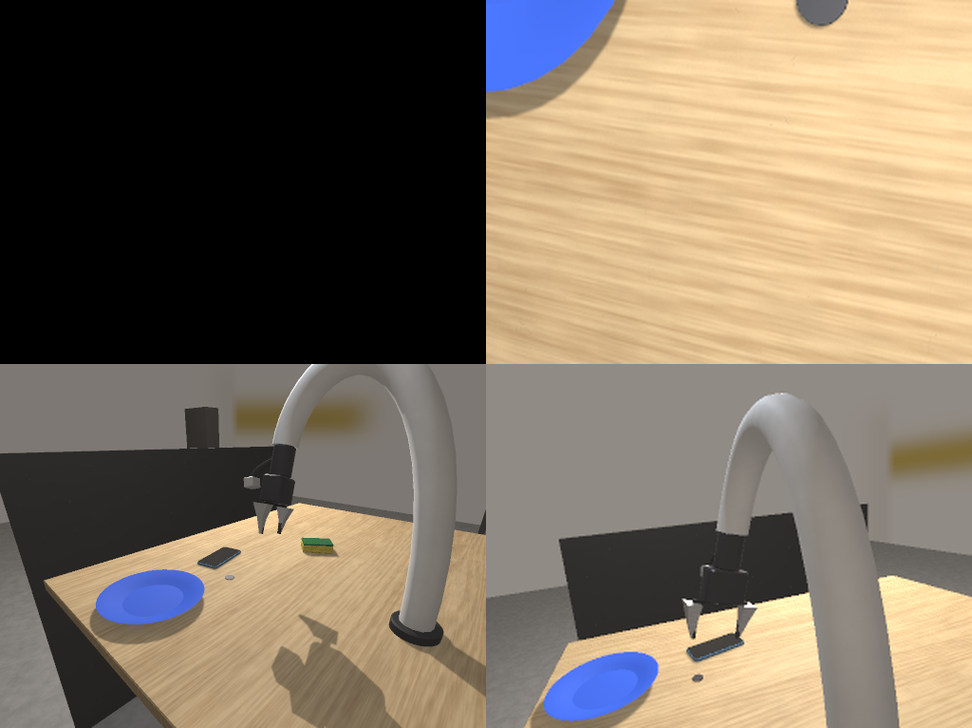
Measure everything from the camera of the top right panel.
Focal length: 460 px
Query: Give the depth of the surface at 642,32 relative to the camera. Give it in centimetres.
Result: approximately 26.3 cm
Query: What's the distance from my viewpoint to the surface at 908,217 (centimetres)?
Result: approximately 22.9 cm
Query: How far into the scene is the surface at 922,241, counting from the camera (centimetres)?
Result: approximately 22.9 cm
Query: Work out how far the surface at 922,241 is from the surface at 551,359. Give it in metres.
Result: approximately 0.266 m
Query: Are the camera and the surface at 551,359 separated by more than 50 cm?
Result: no
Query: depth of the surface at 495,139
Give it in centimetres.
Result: approximately 31.5 cm
